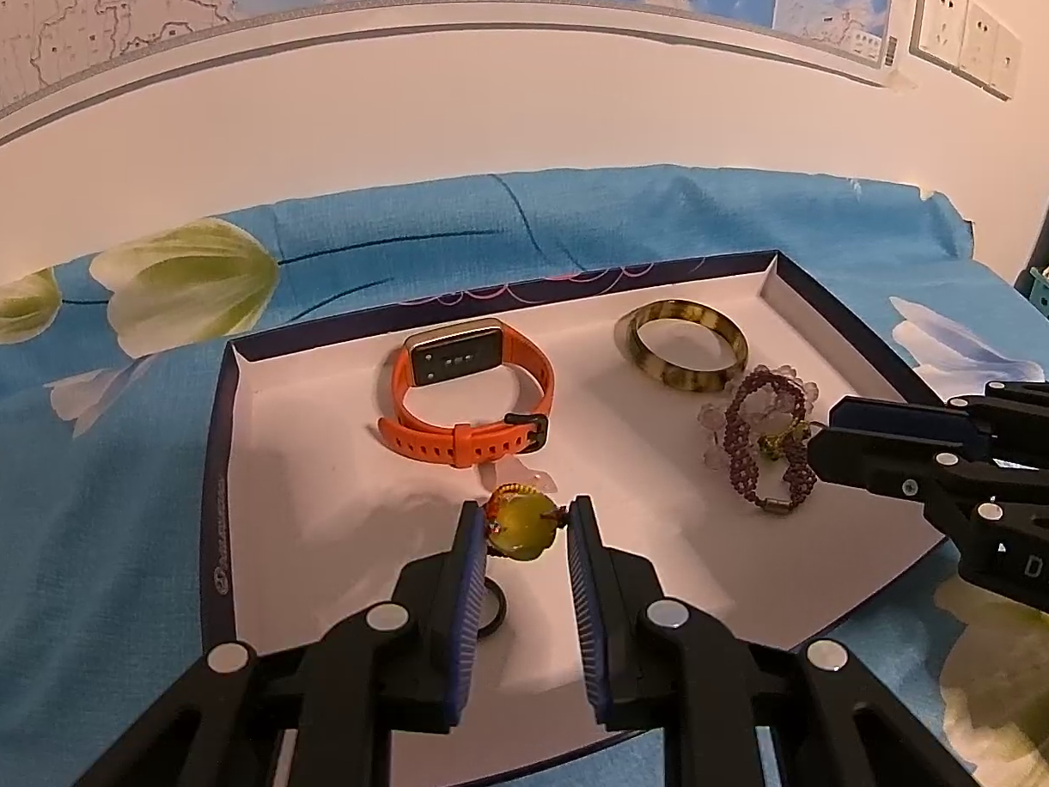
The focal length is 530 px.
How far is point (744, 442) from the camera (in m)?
0.197
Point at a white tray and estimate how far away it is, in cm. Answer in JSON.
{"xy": [313, 480], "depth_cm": 18.8}
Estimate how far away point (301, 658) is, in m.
0.072
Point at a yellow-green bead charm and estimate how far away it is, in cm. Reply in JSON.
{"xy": [519, 524], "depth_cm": 12.4}
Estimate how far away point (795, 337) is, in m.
0.271
